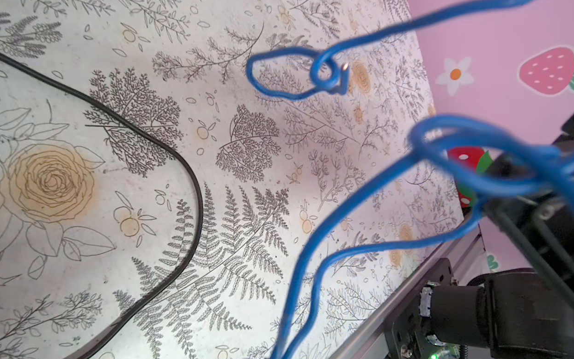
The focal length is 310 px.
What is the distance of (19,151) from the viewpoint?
0.142 m

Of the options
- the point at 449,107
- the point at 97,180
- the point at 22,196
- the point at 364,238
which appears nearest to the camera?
the point at 22,196

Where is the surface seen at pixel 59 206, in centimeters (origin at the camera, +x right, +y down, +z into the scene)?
(-11.7, 1.3, 14.9)

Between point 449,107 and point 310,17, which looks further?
point 449,107

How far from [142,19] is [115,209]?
0.396 ft

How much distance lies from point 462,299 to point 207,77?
34.7 cm

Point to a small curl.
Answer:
(328,72)

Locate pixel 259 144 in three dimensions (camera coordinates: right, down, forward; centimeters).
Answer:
(-2.5, -2.6, 25.8)

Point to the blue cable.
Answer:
[308,243]

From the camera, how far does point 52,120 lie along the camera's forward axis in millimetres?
155

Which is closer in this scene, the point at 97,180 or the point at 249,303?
the point at 97,180

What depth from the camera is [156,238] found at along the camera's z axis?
0.181m

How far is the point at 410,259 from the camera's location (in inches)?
16.09

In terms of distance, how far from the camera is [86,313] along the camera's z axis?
0.148m

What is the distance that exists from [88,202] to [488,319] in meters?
0.378

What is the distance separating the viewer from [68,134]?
0.521 feet

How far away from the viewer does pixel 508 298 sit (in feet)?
1.055

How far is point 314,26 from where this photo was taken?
1.161 feet

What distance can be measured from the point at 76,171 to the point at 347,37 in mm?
349
